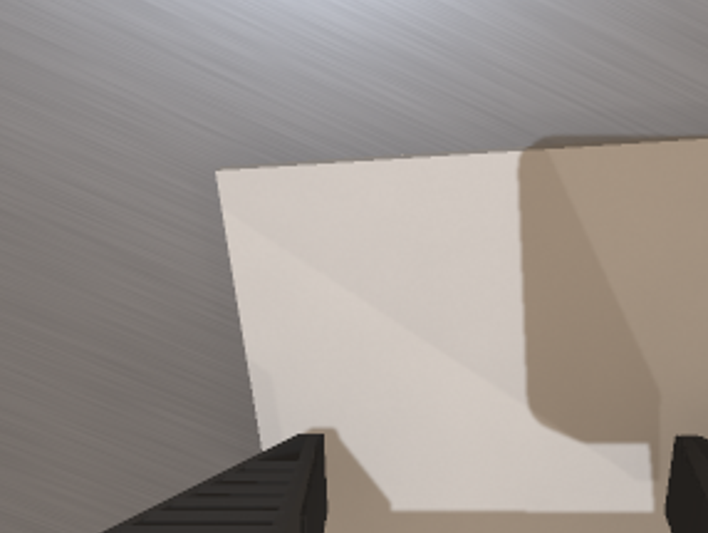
- If I'm looking through this camera, how far away is the tile at (496, 350)? In centimetres, please. Reply in plain English.
- I'd estimate 13.2 cm.
- How far off is the spot at (196, 120) from whoever took this picture? In centimetres, please. Reply in plain English.
- Close to 12.9 cm.
- Camera-to-spot at (110, 18) range? In centimetres, please. Reply in plain English.
- Somewhere near 12.5 cm.
- How far away does the spot at (350, 11) sit from the point where this was shot? In centimetres, please. Reply in plain English.
- 11.9 cm, roughly.
